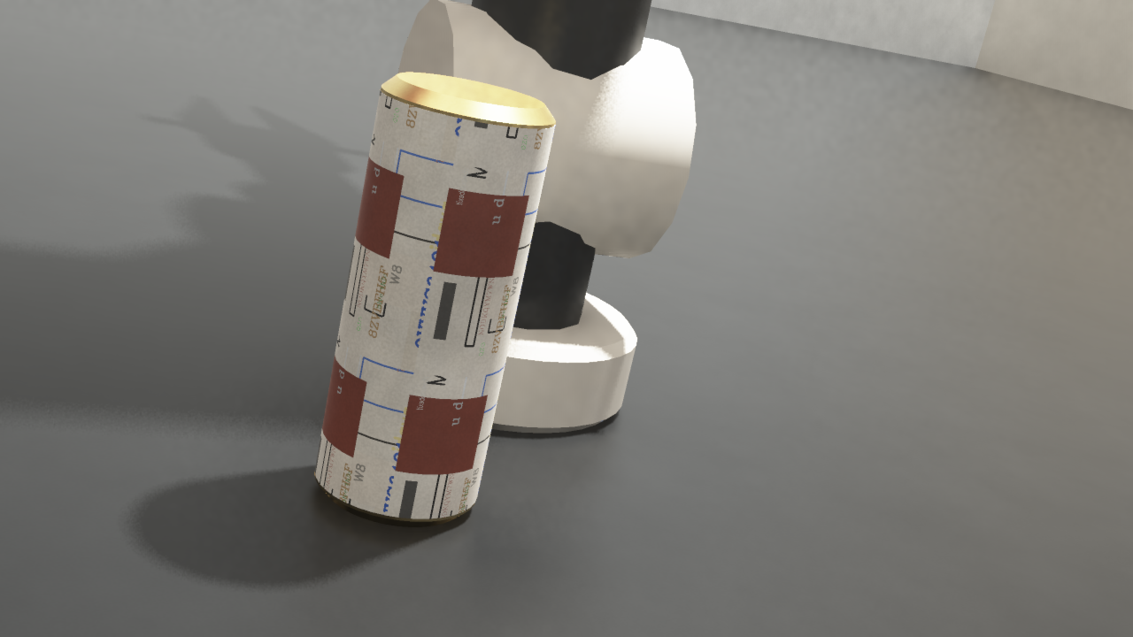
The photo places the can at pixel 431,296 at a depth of 0.39 m.
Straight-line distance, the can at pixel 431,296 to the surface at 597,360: 0.14 m.
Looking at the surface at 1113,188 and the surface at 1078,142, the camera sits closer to the surface at 1113,188.
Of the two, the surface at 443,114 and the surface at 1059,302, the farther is the surface at 1059,302.
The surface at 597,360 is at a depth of 0.52 m.
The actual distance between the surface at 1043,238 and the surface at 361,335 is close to 1.02 m.
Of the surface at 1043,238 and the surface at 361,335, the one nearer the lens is the surface at 361,335.
